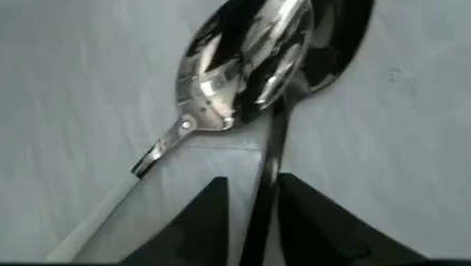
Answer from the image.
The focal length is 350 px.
**Question:** right shift needed to reach the dark spoon at (322,0)? Answer in JSON.
**Answer:** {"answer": true}

**Question:** my fingertips and the silver spoon at (245,44): how far apart, in cm? Roughly is fine. Answer in JSON.
**Answer:** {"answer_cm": 4}

**Question:** How much do I need to move up or down, in my own frame, to center the gripper on the dark spoon at (322,0), in cm? Roughly is fine. Answer in JSON. Count down as positive.
**Answer:** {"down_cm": -6}

